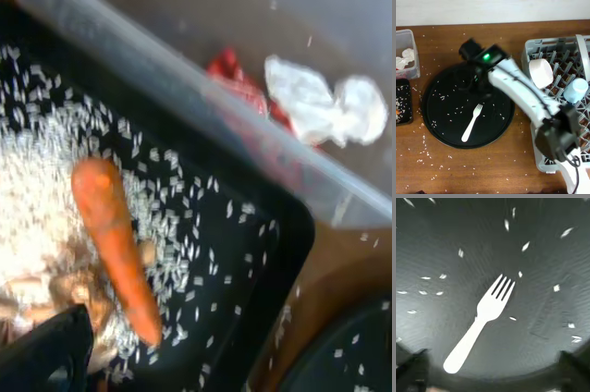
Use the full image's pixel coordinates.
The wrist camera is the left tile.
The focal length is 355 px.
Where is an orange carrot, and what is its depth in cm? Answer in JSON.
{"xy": [113, 245], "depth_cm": 22.2}
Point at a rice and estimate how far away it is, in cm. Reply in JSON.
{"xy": [12, 207], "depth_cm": 22.6}
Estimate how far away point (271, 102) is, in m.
0.305
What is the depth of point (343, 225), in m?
0.290
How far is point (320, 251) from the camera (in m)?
0.300
